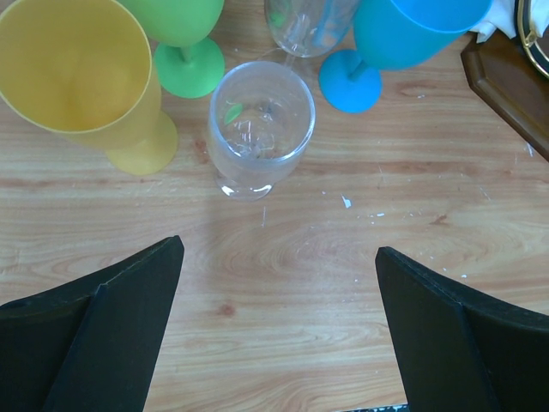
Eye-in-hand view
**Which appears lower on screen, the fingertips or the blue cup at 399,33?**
The fingertips

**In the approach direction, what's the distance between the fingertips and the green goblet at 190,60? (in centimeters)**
25.8 centimeters

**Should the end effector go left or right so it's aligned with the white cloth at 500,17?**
Right

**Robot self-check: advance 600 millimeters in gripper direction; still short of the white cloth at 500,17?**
No

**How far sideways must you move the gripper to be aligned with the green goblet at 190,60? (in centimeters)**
9.9 centimeters to the left

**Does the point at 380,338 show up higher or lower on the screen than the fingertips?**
Lower

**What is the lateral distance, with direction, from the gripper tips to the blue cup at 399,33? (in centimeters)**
8.1 centimeters to the right

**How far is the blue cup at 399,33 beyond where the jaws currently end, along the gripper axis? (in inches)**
6.5 inches

